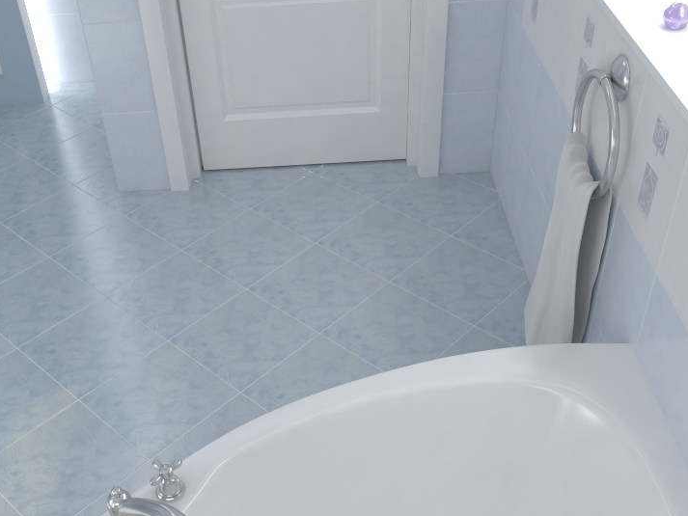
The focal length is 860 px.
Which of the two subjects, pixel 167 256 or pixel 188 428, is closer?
pixel 188 428

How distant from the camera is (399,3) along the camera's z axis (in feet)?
9.96

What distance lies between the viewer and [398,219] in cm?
310

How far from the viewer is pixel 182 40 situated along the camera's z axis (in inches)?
122

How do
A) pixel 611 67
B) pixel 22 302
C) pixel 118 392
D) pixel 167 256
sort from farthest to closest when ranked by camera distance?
1. pixel 167 256
2. pixel 22 302
3. pixel 118 392
4. pixel 611 67

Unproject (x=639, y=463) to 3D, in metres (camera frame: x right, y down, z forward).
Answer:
(0.57, 0.40, 1.67)

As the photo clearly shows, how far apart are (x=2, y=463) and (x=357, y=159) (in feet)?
5.87

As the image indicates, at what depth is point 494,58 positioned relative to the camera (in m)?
3.06

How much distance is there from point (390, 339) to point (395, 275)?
316 mm

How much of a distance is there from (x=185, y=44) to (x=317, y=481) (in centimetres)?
187

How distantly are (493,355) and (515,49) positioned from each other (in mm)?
1329

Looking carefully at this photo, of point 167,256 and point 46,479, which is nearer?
point 46,479

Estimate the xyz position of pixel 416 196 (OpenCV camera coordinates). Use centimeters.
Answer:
(27, -23, 321)

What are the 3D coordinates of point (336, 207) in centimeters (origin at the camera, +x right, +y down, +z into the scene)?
(-3, -18, 317)

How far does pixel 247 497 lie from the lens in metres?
1.73

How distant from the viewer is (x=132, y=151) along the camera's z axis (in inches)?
126

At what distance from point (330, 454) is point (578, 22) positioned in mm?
1237

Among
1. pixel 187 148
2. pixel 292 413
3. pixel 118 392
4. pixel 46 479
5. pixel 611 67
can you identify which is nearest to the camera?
pixel 292 413

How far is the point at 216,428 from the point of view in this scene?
2.32 meters

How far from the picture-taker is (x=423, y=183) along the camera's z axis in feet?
10.8

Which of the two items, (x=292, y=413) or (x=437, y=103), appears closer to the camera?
(x=292, y=413)

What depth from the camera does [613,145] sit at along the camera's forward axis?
1.86 meters

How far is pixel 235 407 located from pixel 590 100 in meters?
1.23
